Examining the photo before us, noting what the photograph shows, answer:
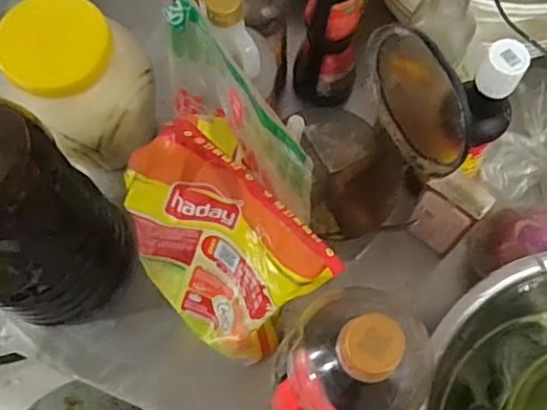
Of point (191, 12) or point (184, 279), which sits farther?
point (184, 279)

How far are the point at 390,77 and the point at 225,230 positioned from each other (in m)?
0.215

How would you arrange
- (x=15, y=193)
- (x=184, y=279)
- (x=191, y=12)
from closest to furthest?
(x=15, y=193) → (x=191, y=12) → (x=184, y=279)

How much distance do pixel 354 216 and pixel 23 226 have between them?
11.69 inches

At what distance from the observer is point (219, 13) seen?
450mm

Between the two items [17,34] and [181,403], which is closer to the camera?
[17,34]

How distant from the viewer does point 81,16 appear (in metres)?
0.494

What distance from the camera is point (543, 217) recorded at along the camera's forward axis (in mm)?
552

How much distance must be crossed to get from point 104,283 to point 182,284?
0.388ft

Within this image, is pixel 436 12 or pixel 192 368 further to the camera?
pixel 192 368

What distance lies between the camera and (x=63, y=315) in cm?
58.6

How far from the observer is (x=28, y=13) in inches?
18.73

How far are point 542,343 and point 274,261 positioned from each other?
315mm

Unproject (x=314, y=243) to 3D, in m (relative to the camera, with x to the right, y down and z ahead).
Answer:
(0.027, 0.025, 0.390)

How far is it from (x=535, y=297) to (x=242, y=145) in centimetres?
32.8

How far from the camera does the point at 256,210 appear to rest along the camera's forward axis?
0.420 metres

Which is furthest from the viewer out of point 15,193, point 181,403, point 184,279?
point 181,403

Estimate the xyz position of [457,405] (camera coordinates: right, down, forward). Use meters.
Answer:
(0.184, 0.201, 0.591)

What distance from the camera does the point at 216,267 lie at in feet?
1.592

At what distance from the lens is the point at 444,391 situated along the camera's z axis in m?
0.549

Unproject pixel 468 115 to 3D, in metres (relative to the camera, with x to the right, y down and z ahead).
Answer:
(0.149, -0.069, 0.450)

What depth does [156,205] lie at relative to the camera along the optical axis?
44.3 centimetres

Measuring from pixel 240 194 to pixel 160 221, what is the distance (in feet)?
0.221
